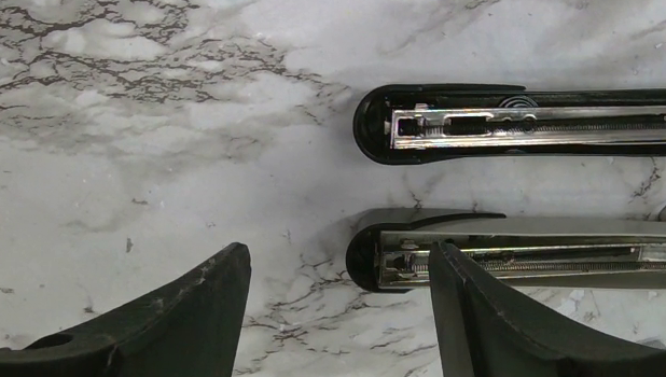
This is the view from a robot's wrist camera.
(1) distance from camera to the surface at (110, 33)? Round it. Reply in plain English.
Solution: The range from the camera to the surface at (110, 33) is 17 centimetres.
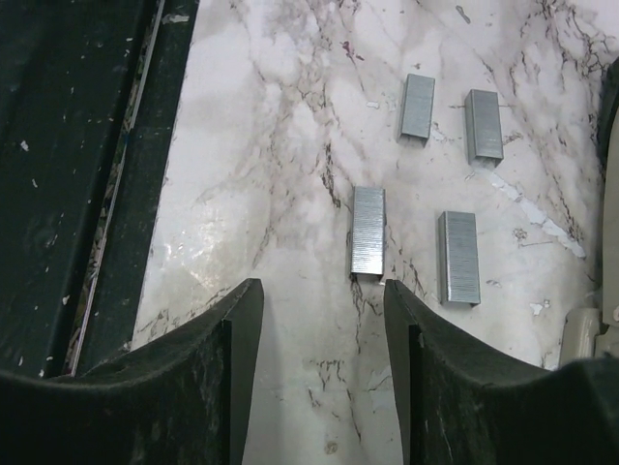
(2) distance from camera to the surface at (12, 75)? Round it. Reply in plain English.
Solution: The range from the camera to the surface at (12, 75) is 19 centimetres.
